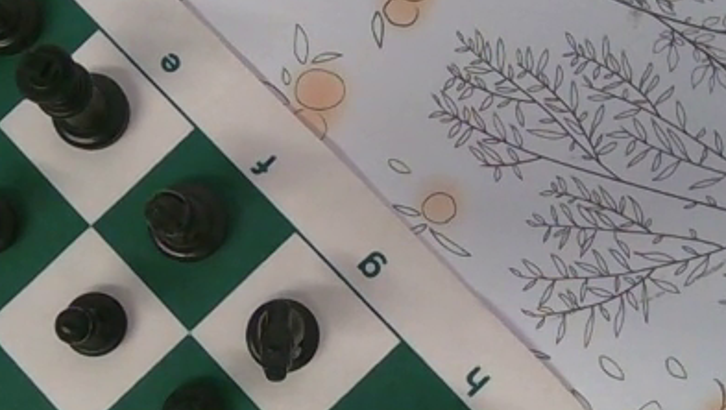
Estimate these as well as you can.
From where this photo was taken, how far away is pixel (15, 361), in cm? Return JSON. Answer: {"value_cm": 19.1}
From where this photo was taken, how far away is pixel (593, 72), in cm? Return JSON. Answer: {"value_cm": 20.9}
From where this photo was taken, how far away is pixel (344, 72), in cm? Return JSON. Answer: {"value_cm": 20.6}
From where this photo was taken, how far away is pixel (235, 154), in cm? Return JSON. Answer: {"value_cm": 20.1}
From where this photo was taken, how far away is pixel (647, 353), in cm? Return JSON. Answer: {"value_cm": 20.0}
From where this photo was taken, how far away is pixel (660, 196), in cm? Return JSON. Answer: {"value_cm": 20.6}
